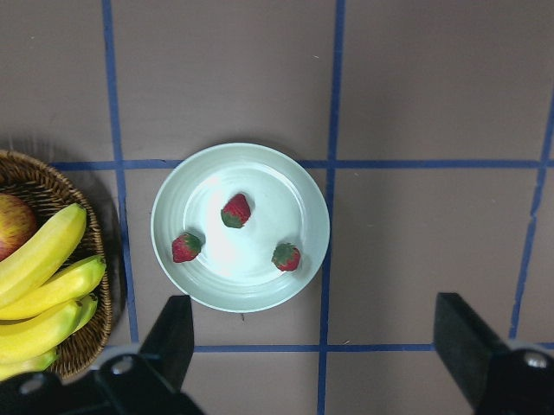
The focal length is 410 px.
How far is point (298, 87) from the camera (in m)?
0.434
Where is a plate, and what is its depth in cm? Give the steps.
Position in the image: (234, 277)
Opposite edges: (178, 166), (301, 289)
Span in the image = √((301 - 178)² + (289 - 166)²) = 174 px
True span ≈ 19.5 cm
Distance = focal length × true span / span in the image = 410 × 19.5 / 174 = 45.9 cm
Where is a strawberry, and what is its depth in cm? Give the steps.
Position in the image: (235, 212)
Opposite edges: (224, 224), (247, 201)
Span in the image = √((247 - 224)² + (224 - 201)²) = 33 px
True span ≈ 3.5 cm
Distance = focal length × true span / span in the image = 410 × 3.5 / 33 = 43.5 cm
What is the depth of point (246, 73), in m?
0.430
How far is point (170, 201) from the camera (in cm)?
44.8
